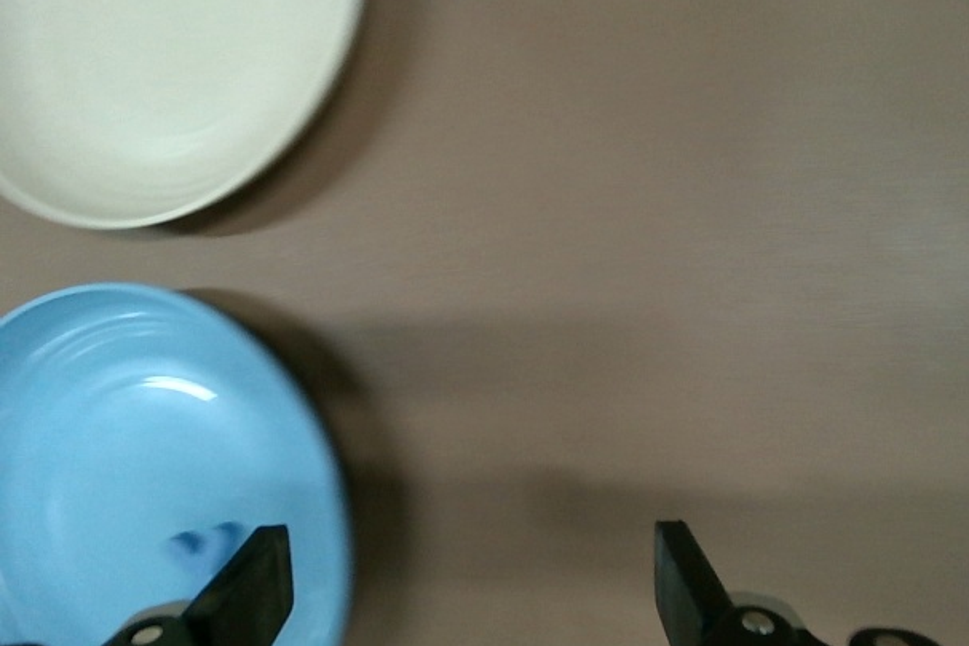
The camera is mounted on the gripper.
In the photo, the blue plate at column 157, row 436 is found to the left of the gripper.
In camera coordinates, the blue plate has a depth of 27 centimeters.
